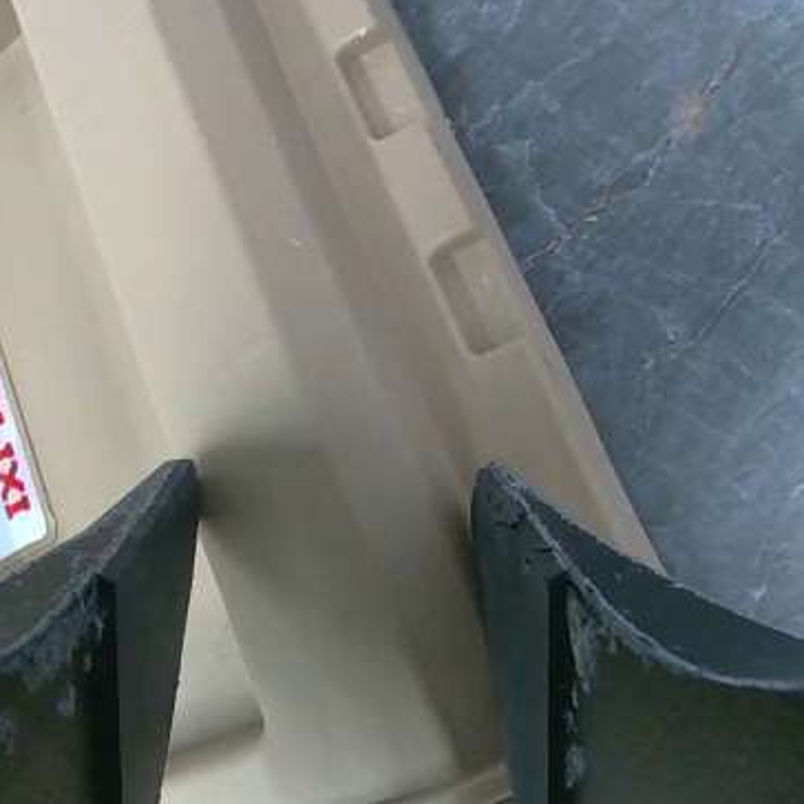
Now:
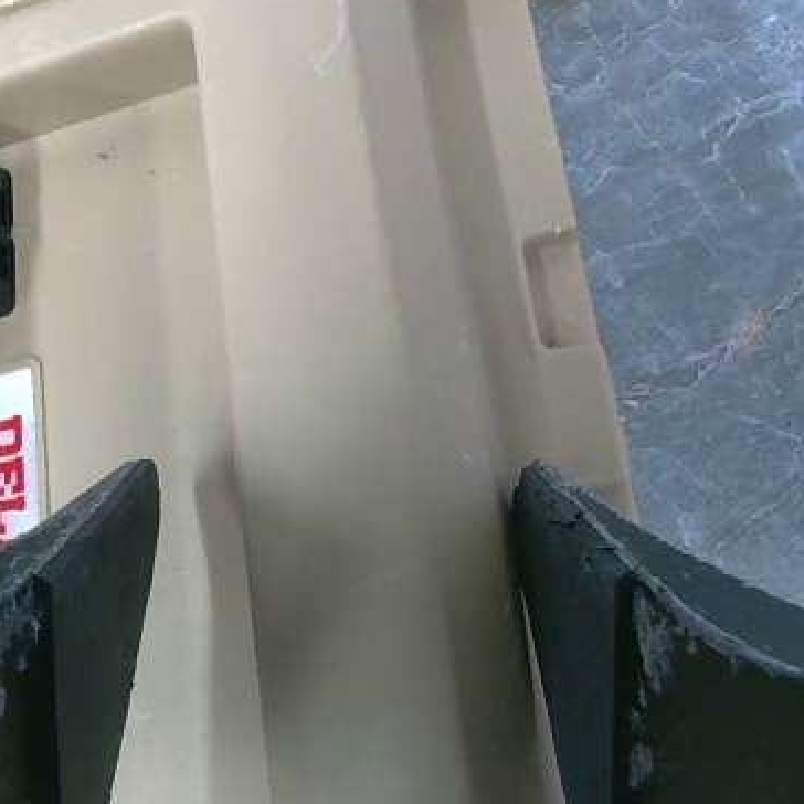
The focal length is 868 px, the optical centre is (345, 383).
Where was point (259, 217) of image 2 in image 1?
[67, 122]
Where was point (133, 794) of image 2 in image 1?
hidden
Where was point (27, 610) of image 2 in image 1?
on the gripper
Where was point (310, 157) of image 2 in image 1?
[90, 58]
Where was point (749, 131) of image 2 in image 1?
out of view
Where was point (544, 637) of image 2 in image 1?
on the gripper
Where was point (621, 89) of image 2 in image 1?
out of view
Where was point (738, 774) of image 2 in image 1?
on the gripper
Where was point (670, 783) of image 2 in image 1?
on the gripper
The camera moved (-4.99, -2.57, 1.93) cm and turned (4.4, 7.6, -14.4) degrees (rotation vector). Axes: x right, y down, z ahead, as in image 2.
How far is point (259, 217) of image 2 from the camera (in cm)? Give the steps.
In image 1: (67, 122)
Lens distortion: small
Without the rotation = (67, 122) rotated by (-4.4, -7.6, 14.4) degrees = (12, 106)
Parallax in x = 12 − 259 = -247 px
Pixels from centre = 12 − 345 = -333 px
Depth = (focal length × move right − pixels from centre × move ahead) / parallax = (868 × (-4.99) − (-333) × 1.93) / (-247) = (-4331.32 − (-642.69)) / (-247) = -3688.63 / (-247) = 14.9 cm
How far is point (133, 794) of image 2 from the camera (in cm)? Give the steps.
In image 1: hidden, so can't triangulate
Depth ≈ 15.9 cm
